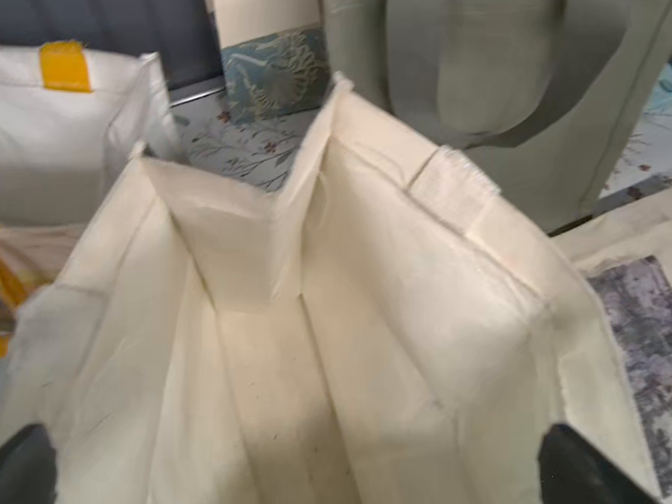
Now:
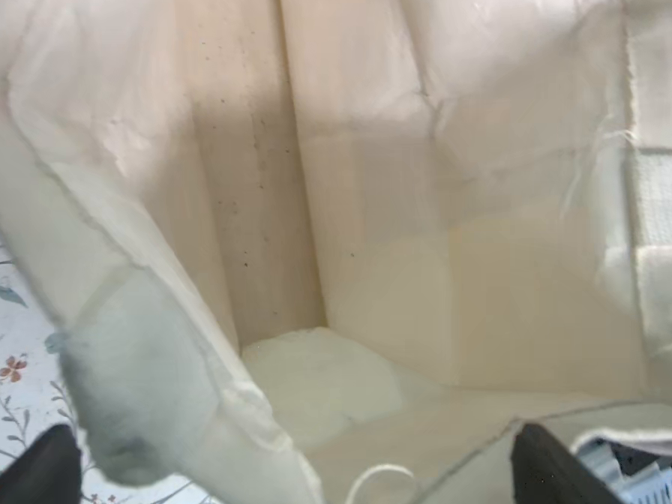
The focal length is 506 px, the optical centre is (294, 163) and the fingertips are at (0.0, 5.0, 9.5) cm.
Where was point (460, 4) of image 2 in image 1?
[425, 331]
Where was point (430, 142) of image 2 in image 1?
[457, 455]
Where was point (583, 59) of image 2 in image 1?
[535, 373]
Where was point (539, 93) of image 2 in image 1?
[512, 413]
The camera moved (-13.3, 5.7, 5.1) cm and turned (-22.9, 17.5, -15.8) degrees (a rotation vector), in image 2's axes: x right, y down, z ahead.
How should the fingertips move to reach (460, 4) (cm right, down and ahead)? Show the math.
In image 1: (425, 331)
Lens distortion: small
Corrected for the turn = (425, 331) rotated by (22.9, -17.5, 15.8) degrees = (245, 129)
Disparity in x = 245 − 460 = -215 px
Pixels from centre = 245 − 294 = -49 px
Depth = (focal length × move right − pixels from centre × move ahead) ÷ disparity = (506 × (-13.3) − (-49) × 5.1) ÷ (-215) = (-6729.8 − (-249.9)) ÷ (-215) = -6479.9 ÷ (-215) = 30.1 cm
Right of the camera ≈ 9.9 cm
Down from the camera ≈ -8.9 cm
Offset = (right, down, depth) − fingertips = (9.9, -8.9, 30.1) − (0.0, 5.0, 9.5) = (9.9, -13.9, 20.6) cm
Would closing now pinch that exact spot? no
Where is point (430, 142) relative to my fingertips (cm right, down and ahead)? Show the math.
In image 1: (457, 455)
Lens distortion: small
Corrected for the turn = (457, 455) rotated by (22.9, -17.5, 15.8) degrees = (241, 230)
Disparity in x = 241 − 430 = -189 px
Pixels from centre = 241 − 294 = -53 px
Depth = (focal length × move right − pixels from centre × move ahead) ÷ disparity = (506 × (-13.3) − (-53) × 5.1) ÷ (-189) = (-6729.8 − (-270.3)) ÷ (-189) = -6459.5 ÷ (-189) = 34.2 cm
Right of the camera = (x − centre x) × depth ÷ focal length = (430 − 294) × 34.2 ÷ 506 = 9.2 cm
Down from the camera = (y − centre y) × depth ÷ focal length = (142 − 163) × 34.2 ÷ 506 = -1.4 cm
Offset = (right, down, depth) − fingertips = (9.2, -1.4, 34.2) − (0.0, 5.0, 9.5) = (9.2, -6.4, 24.7) cm
Would closing now pinch that exact spot? no
